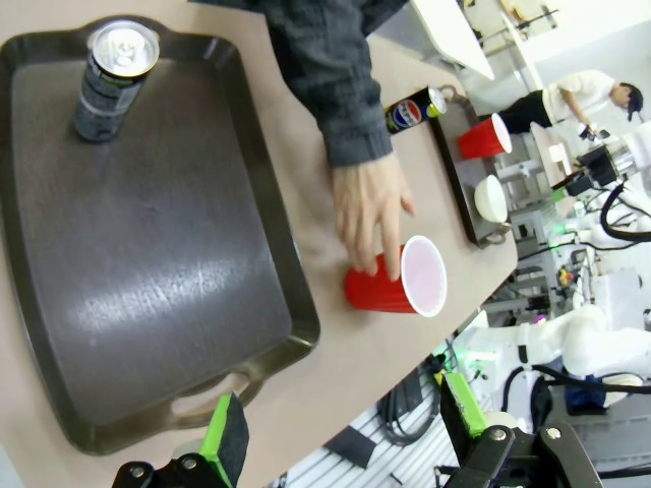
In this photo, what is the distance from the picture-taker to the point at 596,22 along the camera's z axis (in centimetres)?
187.9

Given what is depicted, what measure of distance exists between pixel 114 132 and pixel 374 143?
0.26 metres

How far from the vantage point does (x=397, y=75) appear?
2.429 feet

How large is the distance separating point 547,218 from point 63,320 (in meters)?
2.81

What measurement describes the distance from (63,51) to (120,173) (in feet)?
0.49

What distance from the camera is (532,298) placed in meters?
2.33

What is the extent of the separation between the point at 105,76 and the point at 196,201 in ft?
0.58

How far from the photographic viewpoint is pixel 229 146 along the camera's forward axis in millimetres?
409

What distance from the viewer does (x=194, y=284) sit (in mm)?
353

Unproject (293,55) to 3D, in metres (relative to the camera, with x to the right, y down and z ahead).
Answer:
(-0.025, -0.209, 0.354)

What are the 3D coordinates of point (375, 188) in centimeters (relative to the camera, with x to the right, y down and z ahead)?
(6.3, -6.9, 39.3)

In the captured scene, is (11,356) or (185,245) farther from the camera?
(185,245)

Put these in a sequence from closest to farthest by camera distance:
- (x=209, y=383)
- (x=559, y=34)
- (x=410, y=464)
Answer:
(x=209, y=383) → (x=410, y=464) → (x=559, y=34)

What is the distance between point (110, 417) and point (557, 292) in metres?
2.73

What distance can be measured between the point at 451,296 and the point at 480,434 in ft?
2.21

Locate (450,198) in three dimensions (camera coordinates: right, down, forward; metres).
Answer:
(0.296, -0.119, 0.782)

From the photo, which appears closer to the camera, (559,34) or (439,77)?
(439,77)

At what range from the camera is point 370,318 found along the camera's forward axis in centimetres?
55.0

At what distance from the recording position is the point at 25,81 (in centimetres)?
24.0

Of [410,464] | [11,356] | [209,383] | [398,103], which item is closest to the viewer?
[11,356]

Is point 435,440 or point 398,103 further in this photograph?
point 435,440

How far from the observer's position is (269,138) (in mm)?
468

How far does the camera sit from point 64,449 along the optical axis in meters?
0.23
